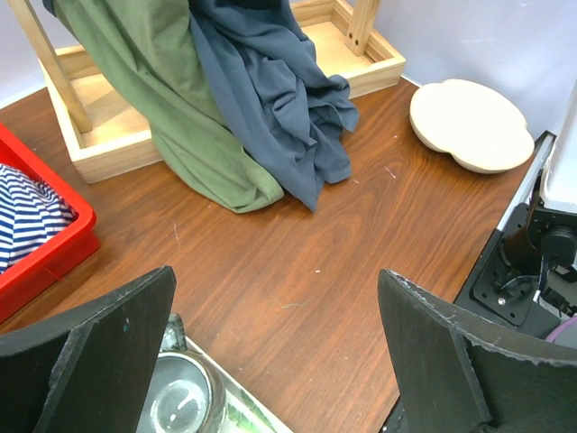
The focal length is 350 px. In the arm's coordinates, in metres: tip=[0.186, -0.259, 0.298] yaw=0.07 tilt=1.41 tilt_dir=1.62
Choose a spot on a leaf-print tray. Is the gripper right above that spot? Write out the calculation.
Leaf-print tray: at (247, 415)
Spot straight below the gripper: (263, 379)
Error right in the image ≈ -0.016 m
Error up in the image ≈ -0.036 m
Image right, in the arm's axes = (cos(yaw), sin(yaw)) = (cos(0.07), sin(0.07)) = (0.998, 0.070)
Image up, in the arm's axes = (-sin(yaw), cos(yaw)) = (-0.070, 0.998)
Move = error right × image right + error up × image up = -0.016 × (0.998, 0.070) + (-0.036) × (-0.070, 0.998) = (-0.013, -0.037) m
Target = tip + move = (0.186, -0.259) + (-0.013, -0.037) = (0.173, -0.296) m
Length of the move = √((-0.013)² + (-0.037)²) = 0.039 m
Lined up (within 0.02 m)? 0.039 ≥ 0.02, so no
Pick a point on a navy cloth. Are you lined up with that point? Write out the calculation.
Navy cloth: at (287, 112)
Spot straight below the gripper: (263, 379)
Error right in the image ≈ 0.017 m
Error up in the image ≈ 0.300 m
Image right, in the arm's axes = (cos(yaw), sin(yaw)) = (cos(0.07), sin(0.07)) = (0.998, 0.070)
Image up, in the arm's axes = (-sin(yaw), cos(yaw)) = (-0.070, 0.998)
Move = error right × image right + error up × image up = 0.017 × (0.998, 0.070) + 0.300 × (-0.070, 0.998) = (-0.004, 0.301) m
Target = tip + move = (0.186, -0.259) + (-0.004, 0.301) = (0.182, 0.042) m
Length of the move = √((-0.004)² + 0.301²) = 0.301 m
Lined up (within 0.02 m)? 0.301 ≥ 0.02, so no
